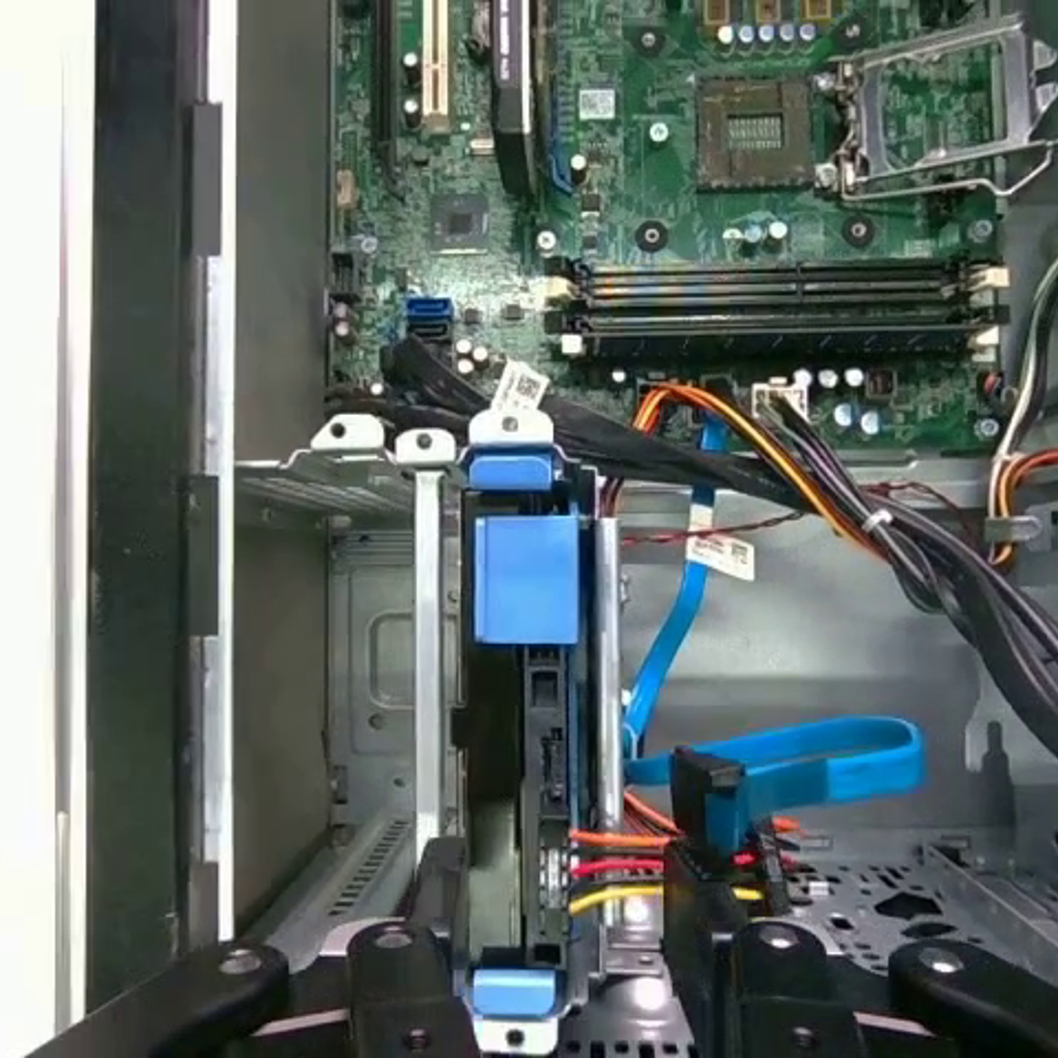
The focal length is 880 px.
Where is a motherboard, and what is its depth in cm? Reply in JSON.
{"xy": [589, 192], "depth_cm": 32.6}
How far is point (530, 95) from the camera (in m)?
0.261
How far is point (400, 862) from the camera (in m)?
0.271
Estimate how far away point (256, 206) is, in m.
0.241
